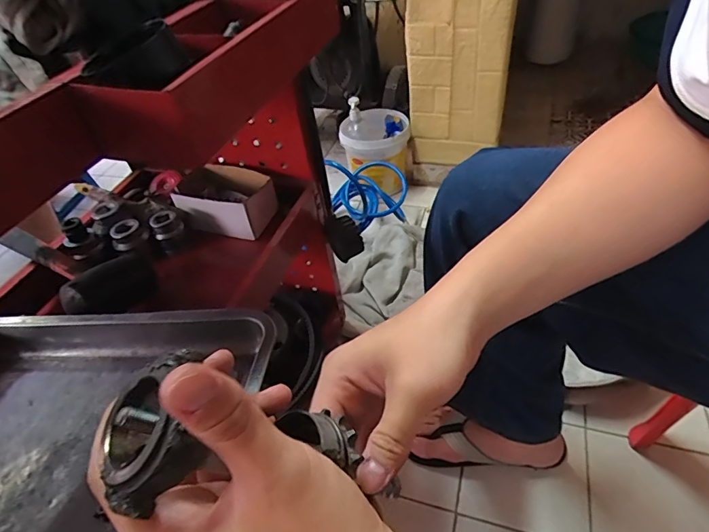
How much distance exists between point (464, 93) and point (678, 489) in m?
0.940

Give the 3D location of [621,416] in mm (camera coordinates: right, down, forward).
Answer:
(477, 269, 802)

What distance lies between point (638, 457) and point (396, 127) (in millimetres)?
937

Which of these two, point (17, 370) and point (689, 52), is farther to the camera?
point (17, 370)

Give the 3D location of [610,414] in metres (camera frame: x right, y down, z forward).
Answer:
(0.461, 0.268, 0.812)

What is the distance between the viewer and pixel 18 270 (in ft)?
2.020

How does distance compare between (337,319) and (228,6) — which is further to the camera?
(337,319)

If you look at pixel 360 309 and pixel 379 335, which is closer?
pixel 379 335

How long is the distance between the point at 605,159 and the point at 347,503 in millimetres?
299

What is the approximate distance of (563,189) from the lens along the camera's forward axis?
332 millimetres

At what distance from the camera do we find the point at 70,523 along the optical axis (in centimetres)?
37.7

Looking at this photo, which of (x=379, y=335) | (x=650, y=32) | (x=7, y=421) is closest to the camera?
(x=379, y=335)

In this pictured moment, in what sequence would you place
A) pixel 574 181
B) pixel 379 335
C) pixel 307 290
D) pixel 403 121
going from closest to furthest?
pixel 379 335, pixel 574 181, pixel 307 290, pixel 403 121

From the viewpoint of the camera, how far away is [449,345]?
10.36 inches

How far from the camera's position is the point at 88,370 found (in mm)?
496

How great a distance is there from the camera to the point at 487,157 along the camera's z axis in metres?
0.461

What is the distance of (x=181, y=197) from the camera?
0.688m

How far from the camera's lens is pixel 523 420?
642 millimetres

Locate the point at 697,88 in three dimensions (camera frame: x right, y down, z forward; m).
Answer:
(0.223, -0.116, 0.293)

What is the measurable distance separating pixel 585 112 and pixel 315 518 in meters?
1.596

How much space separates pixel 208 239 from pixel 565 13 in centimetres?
164.4

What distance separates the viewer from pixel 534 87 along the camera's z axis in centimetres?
164.6

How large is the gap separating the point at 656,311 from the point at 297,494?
350mm
